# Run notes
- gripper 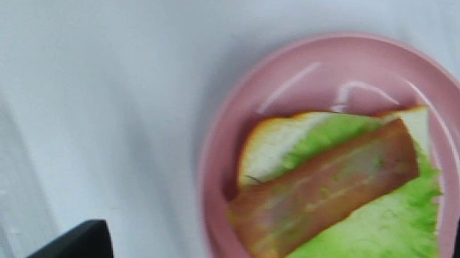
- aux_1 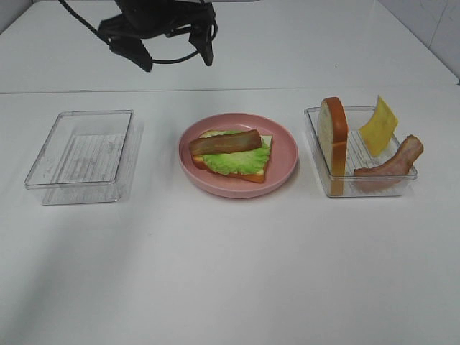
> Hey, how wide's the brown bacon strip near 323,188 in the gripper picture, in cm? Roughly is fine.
4
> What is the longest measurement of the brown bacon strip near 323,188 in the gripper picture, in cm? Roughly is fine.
12
